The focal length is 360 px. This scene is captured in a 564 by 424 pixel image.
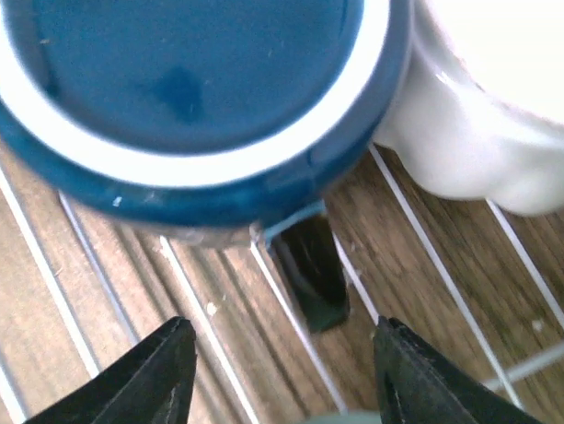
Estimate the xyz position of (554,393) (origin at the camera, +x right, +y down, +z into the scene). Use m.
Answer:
(0.117, 0.078, 0.155)

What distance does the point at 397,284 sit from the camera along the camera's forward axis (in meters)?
0.159

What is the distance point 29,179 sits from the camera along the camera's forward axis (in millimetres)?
168

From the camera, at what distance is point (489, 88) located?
0.091 meters

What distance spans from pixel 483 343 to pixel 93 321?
0.176 m

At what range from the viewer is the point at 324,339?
0.160 metres

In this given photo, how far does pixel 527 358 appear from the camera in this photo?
15.5 cm

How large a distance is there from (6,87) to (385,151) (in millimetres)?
136

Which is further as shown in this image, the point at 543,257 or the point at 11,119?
the point at 543,257

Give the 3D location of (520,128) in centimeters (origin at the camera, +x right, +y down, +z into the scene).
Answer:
(6.0, -2.1, 9.0)

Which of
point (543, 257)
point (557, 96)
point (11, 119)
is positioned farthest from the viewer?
point (543, 257)

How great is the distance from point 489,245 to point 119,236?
167 mm

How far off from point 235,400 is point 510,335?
12.4 centimetres

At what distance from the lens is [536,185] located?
0.098 meters

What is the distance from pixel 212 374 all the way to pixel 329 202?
0.094 meters

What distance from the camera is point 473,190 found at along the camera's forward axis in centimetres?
11.3

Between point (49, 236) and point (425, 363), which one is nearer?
point (425, 363)

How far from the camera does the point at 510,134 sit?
0.297 ft

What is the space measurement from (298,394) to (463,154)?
12.2cm

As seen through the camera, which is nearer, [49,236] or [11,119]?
[11,119]

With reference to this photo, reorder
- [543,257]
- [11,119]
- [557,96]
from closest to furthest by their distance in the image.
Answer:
[11,119], [557,96], [543,257]

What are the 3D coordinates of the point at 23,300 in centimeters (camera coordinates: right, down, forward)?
(-12.3, 4.2, 16.8)

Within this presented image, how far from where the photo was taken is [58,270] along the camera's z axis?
0.547 ft
